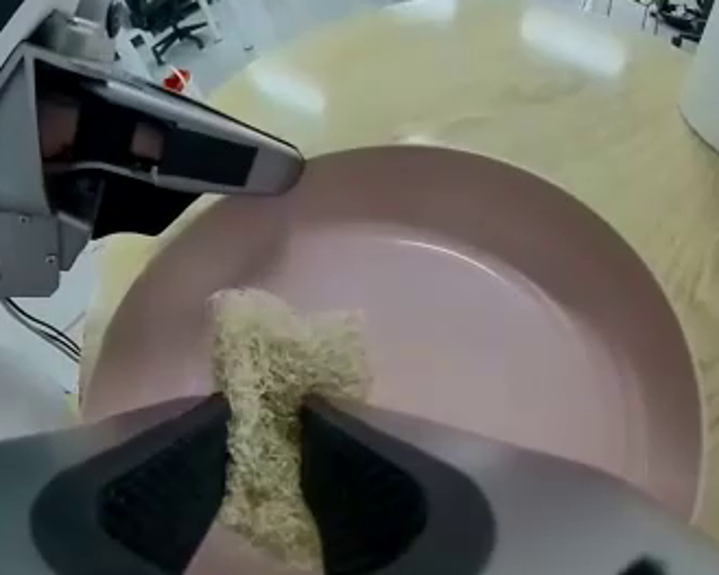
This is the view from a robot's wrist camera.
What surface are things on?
They are on a pale yellowish table with a wood-like grain.
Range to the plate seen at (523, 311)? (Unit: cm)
16.3 centimetres or so.
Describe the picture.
A robot gripper holds a tan fibrous scrubber over a round pink dish on a table, with another gripper at the upper left.
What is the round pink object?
It is a shallow pink dish, like a plate or pan.
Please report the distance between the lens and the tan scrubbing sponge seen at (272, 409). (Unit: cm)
10.5 centimetres, roughly.
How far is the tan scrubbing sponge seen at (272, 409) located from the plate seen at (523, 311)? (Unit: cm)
Roughly 12.5 centimetres in a straight line.
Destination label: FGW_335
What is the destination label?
FGW_335
